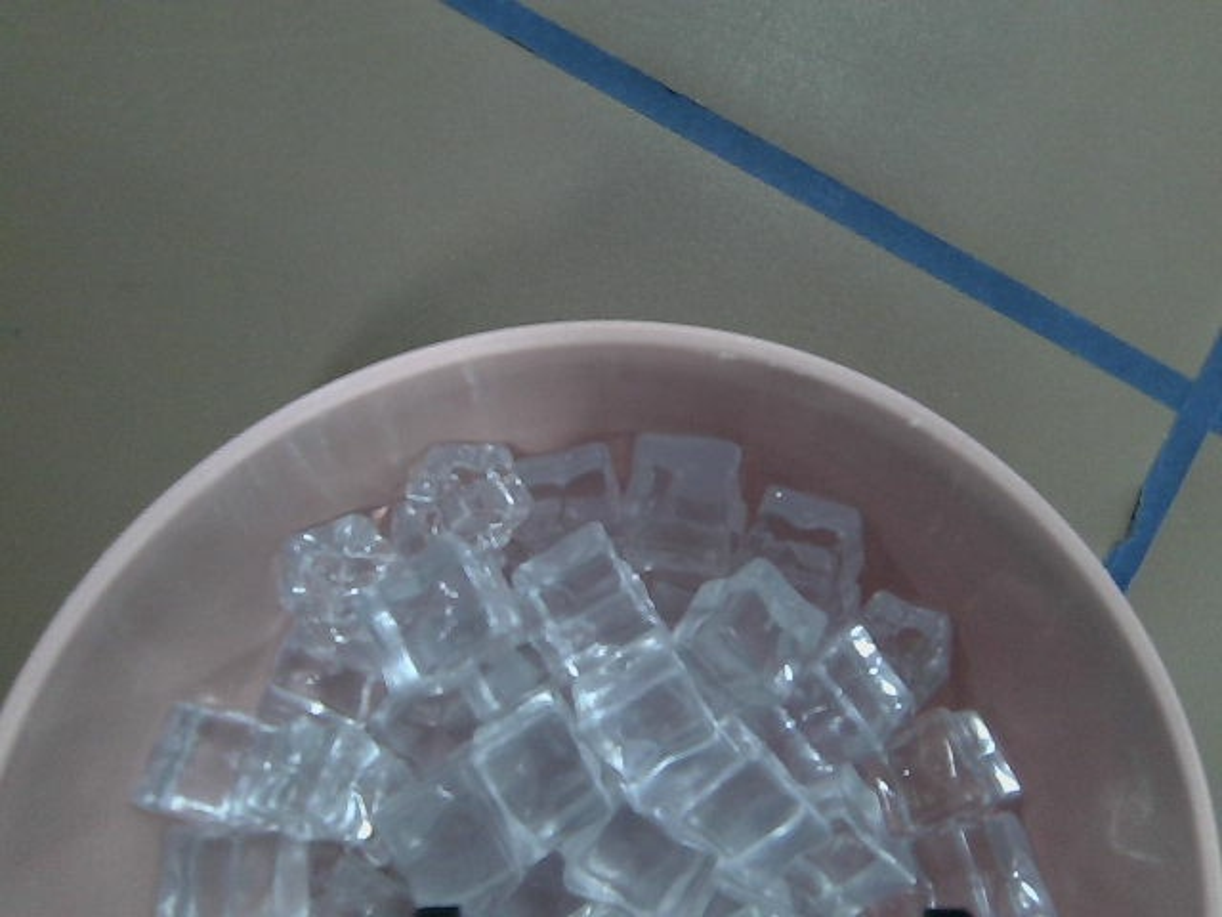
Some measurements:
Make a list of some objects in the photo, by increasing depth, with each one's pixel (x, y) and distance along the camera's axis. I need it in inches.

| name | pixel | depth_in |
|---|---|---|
| pink bowl | [1117, 810] | 6.3 |
| clear plastic ice cube | [193, 770] | 6.8 |
| clear plastic ice cube | [449, 841] | 6.9 |
| clear plastic ice cube | [529, 759] | 6.9 |
| clear plastic ice cube | [445, 604] | 6.9 |
| clear plastic ice cube | [631, 862] | 6.9 |
| clear plastic ice cube | [304, 778] | 6.9 |
| clear plastic ice cube | [642, 711] | 7.0 |
| clear plastic ice cube | [203, 874] | 7.1 |
| clear plastic ice cube | [587, 604] | 7.1 |
| clear plastic ice cube | [323, 570] | 7.1 |
| clear plastic ice cube | [741, 635] | 7.1 |
| clear plastic ice cube | [846, 702] | 7.2 |
| clear plastic ice cube | [474, 493] | 7.2 |
| clear plastic ice cube | [988, 868] | 7.3 |
| clear plastic ice cube | [944, 765] | 7.3 |
| clear plastic ice cube | [684, 509] | 7.3 |
| clear plastic ice cube | [569, 490] | 7.4 |
| clear plastic ice cube | [816, 541] | 7.4 |
| clear plastic ice cube | [917, 642] | 7.5 |

